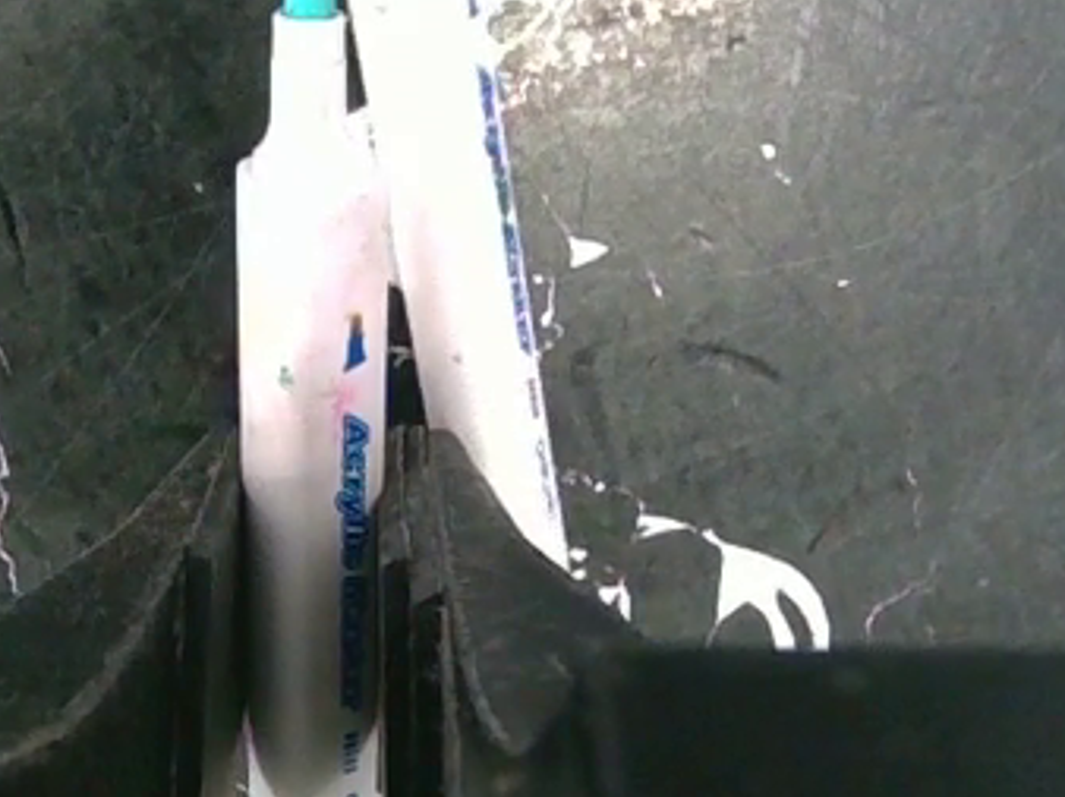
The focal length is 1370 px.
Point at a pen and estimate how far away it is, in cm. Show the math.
Location: (313, 253)
Opposite edges: (241, 461), (379, 461)
Span in the image = 379 - 241 = 138 px
Physical span ≈ 1.4 cm
Depth = focal length × physical span / span in the image = 1370 × 1.4 / 138 = 13.9 cm
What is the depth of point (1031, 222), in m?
0.153
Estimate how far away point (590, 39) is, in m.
0.137
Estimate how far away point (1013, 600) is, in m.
0.177
